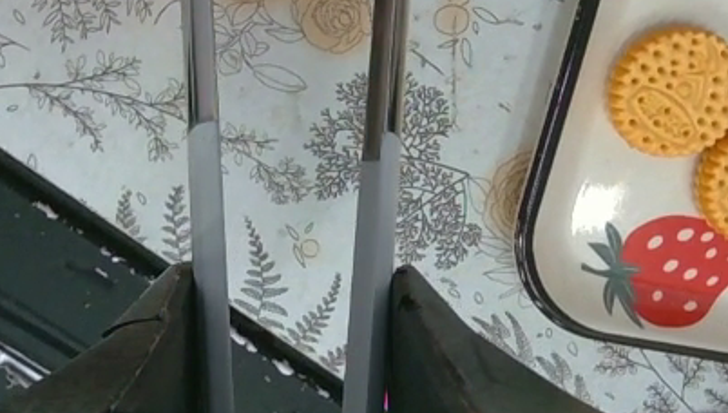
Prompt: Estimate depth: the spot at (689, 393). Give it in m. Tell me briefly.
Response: In camera coordinates, the spot at (689, 393) has a depth of 0.349 m.

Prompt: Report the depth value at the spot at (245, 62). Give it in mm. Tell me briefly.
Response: The spot at (245, 62) is at a depth of 284 mm.

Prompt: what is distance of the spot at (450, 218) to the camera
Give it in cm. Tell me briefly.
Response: The spot at (450, 218) appears at a camera distance of 31.2 cm.

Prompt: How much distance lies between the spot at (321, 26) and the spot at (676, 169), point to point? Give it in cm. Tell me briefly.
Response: The distance from the spot at (321, 26) to the spot at (676, 169) is 14.8 cm.

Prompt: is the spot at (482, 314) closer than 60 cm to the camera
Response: Yes.

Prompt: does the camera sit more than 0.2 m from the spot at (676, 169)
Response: Yes.

